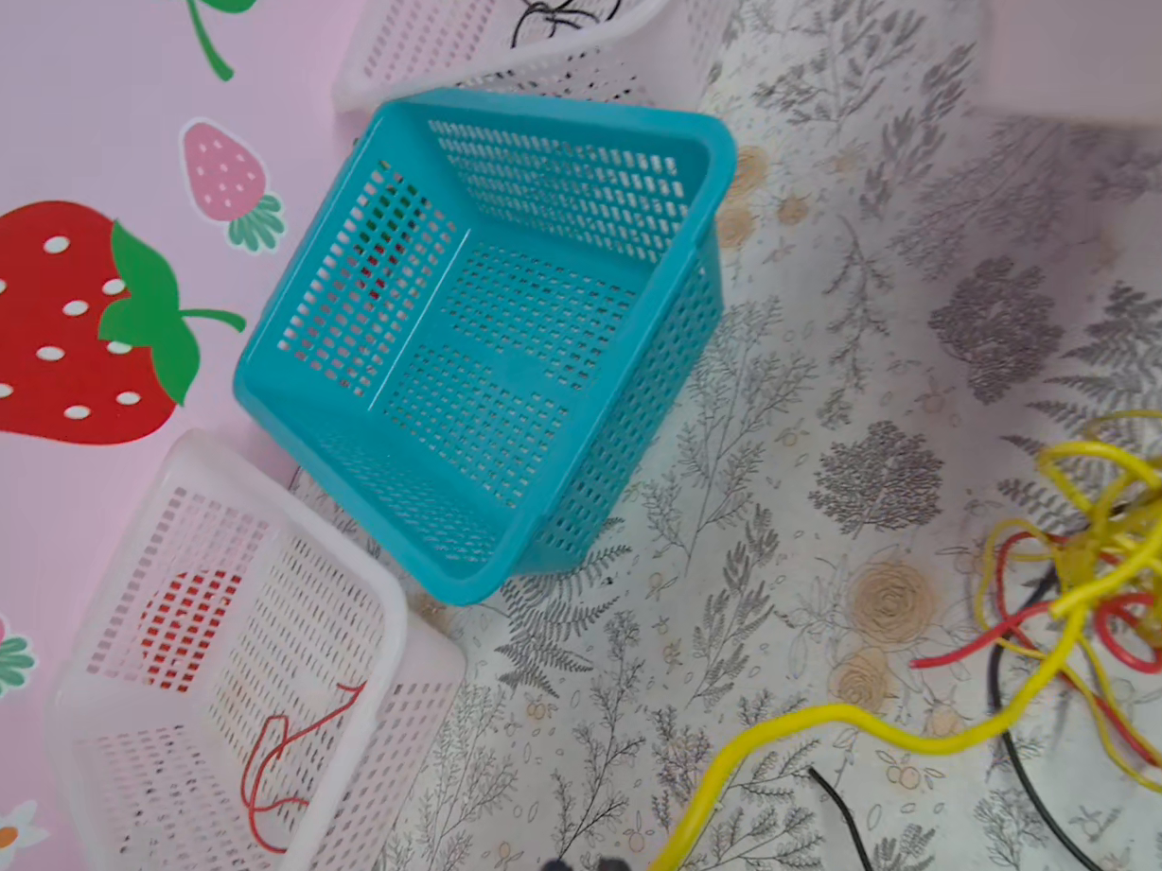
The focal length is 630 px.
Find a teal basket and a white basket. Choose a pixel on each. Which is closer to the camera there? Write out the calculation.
Teal basket: pixel (493, 314), depth ≈ 51.9 cm
White basket: pixel (240, 613), depth ≈ 58.2 cm
Depths: 51.9 < 58.2
Answer: teal basket
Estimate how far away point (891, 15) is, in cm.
40.0
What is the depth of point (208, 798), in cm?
49.9
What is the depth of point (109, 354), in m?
0.511
